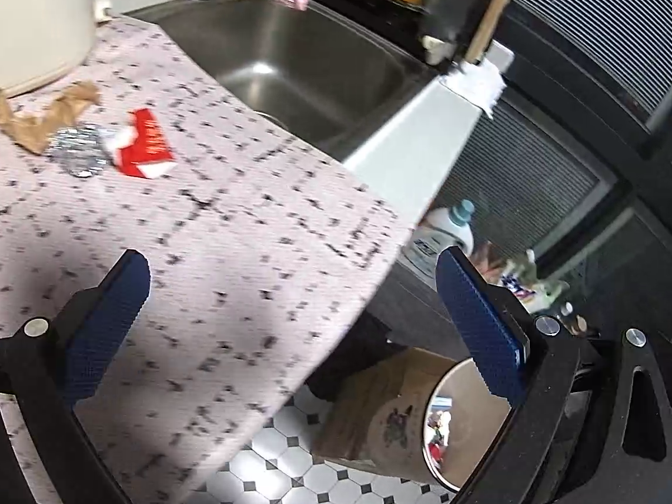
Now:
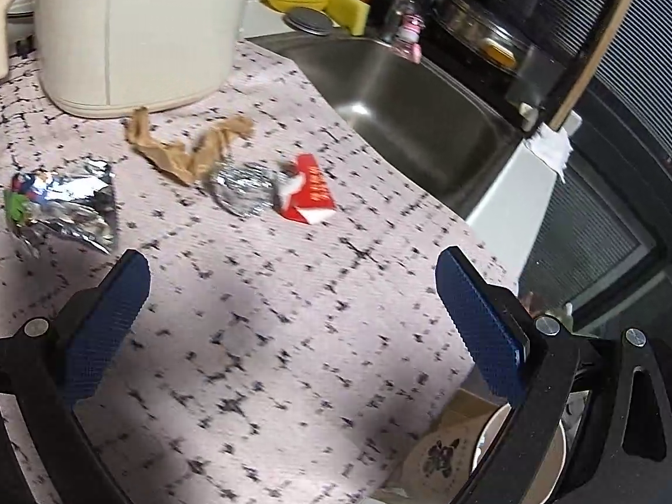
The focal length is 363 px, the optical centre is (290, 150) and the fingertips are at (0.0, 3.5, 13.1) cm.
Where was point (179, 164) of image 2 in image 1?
[28, 135]
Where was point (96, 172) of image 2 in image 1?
out of view
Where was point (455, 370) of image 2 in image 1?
[315, 332]
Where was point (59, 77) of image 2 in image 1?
out of view
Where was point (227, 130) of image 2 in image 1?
[71, 98]
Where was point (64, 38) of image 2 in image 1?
out of view
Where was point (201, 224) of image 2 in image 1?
[47, 188]
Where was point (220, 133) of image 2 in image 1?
[63, 101]
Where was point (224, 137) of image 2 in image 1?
[65, 104]
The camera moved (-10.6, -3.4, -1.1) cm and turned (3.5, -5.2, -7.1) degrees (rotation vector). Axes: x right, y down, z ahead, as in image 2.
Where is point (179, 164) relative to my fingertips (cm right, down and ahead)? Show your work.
Match in image 1: (28, 135)
Lens distortion: too large to triangulate
Depth by eye ≈ 27.0 cm
Right of the camera ≈ -8.6 cm
Down from the camera ≈ 1.0 cm
From the fingertips = (right, down, depth) - fingertips = (-8.6, 1.0, 27.0) - (0.0, 3.5, 13.1) = (-8.6, -2.5, 13.9) cm
Would the fingertips close on that exact spot? no
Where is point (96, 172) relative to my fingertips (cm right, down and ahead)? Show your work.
Match in image 1: out of view, so can't triangulate
Depth by eye ≈ 24.5 cm
Right of the camera ≈ -14.6 cm
Down from the camera ≈ 1.7 cm
From the fingertips = (right, down, depth) - fingertips = (-14.6, 1.7, 24.5) - (0.0, 3.5, 13.1) = (-14.6, -1.8, 11.4) cm
Would the fingertips close on that exact spot? no
